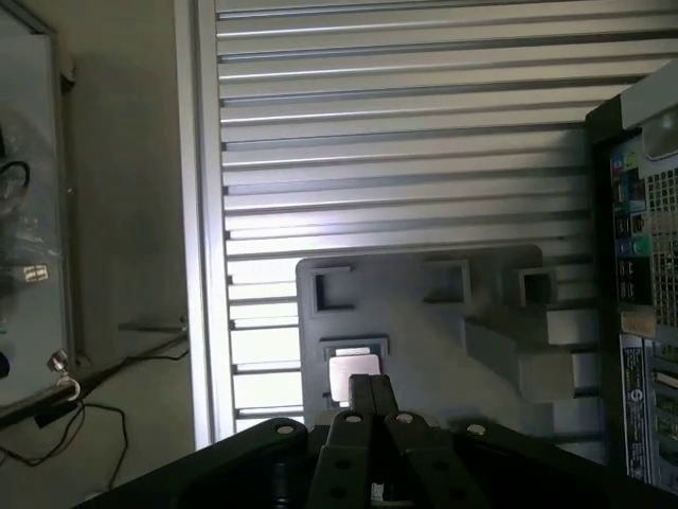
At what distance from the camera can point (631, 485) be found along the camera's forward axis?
8.0 centimetres

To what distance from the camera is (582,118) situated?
1.191 feet

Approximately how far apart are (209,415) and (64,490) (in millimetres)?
1182

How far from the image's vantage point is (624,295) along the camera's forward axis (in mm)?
337

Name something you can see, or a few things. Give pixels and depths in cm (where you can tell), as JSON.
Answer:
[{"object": "holder", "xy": [424, 328], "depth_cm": 35.6}, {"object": "cpu", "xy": [350, 373]}, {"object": "tabletop", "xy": [424, 160], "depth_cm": 36.5}]

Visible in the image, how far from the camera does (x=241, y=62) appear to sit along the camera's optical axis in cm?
37.1

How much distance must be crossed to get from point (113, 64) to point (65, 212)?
45.9 cm

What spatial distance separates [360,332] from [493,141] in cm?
20.3

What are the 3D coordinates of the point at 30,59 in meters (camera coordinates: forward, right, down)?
(1.074, -0.803, -0.519)

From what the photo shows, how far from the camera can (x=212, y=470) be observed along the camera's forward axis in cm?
8.4

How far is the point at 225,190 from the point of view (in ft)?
1.212

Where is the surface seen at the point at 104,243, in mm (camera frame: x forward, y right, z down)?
(1176, -665, -45)

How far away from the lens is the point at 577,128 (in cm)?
36.3

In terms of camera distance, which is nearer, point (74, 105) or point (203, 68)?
point (203, 68)

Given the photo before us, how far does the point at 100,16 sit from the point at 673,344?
150.3 centimetres

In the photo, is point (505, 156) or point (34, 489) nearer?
point (505, 156)

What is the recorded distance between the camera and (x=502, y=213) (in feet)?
1.194

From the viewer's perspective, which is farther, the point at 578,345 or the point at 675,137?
the point at 578,345
